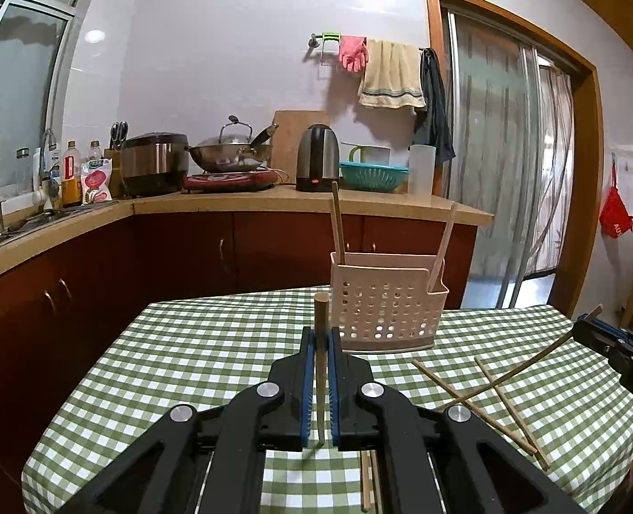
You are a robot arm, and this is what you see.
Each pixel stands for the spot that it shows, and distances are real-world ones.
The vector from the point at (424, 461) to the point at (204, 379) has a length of 369 mm.
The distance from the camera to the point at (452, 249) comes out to 785 mm.
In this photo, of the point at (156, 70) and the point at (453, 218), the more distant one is the point at (156, 70).
